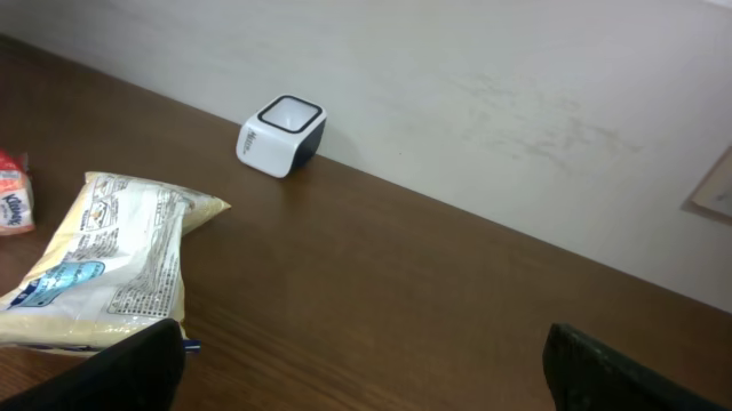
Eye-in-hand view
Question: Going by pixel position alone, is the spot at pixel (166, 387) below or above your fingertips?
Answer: below

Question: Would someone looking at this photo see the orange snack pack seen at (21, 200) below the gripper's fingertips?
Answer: no

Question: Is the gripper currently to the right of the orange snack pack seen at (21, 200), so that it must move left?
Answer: yes

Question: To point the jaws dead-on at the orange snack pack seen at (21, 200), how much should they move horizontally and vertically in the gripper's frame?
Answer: 289 millimetres left and 55 millimetres down

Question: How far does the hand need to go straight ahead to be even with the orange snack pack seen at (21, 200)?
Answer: 209 millimetres

